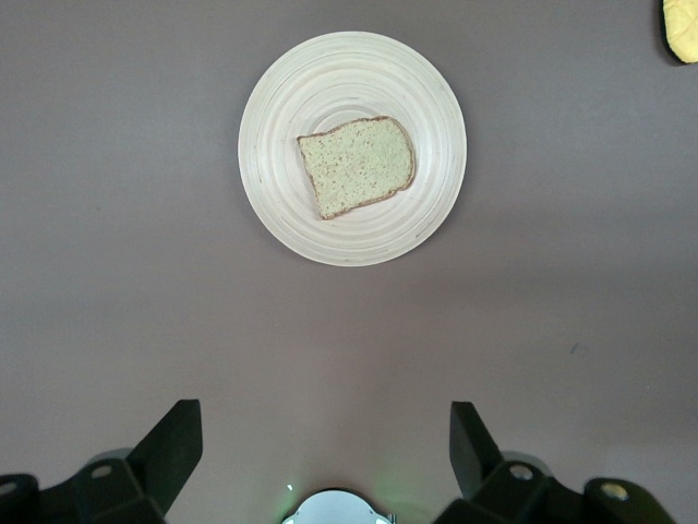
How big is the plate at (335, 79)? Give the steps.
Physical span ≈ 30.7 cm
Opposite edges: (352, 32), (352, 265)
Apparent span = 265 − 32 = 233 px
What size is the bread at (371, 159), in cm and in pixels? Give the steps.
Physical span ≈ 14.5 cm
Opposite edges: (310, 179), (411, 147)
Apparent span = √((411 − 310)² + (179 − 147)²) = 106 px
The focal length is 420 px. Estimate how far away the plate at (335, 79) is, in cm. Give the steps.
Depth = focal length × physical span / apparent span = 420 × 30.7 / 233 = 55.3 cm
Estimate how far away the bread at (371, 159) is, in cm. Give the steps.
Depth = focal length × physical span / apparent span = 420 × 14.5 / 106 = 57.5 cm
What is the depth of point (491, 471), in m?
0.113
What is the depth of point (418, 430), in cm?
69.0
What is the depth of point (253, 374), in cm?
67.7
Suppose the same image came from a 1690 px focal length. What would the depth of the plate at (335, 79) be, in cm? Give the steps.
Depth = focal length × physical span / apparent span = 1690 × 30.7 / 233 = 222.7 cm
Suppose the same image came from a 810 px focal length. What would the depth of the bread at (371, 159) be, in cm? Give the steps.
Depth = focal length × physical span / apparent span = 810 × 14.5 / 106 = 110.8 cm
